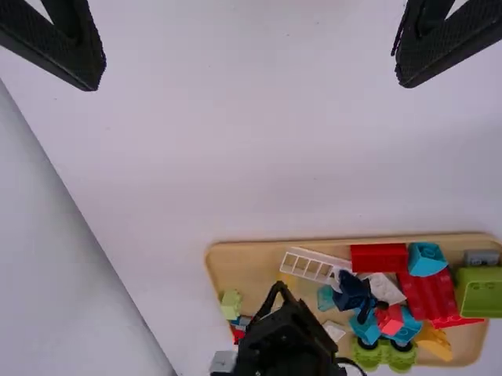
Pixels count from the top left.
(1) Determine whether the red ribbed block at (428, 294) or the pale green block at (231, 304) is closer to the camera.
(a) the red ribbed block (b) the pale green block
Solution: (a) the red ribbed block
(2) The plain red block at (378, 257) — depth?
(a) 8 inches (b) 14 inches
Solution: (b) 14 inches
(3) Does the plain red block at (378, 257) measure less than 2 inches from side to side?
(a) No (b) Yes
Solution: (b) Yes
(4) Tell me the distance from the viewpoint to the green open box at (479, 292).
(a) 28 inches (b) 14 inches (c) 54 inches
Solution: (b) 14 inches
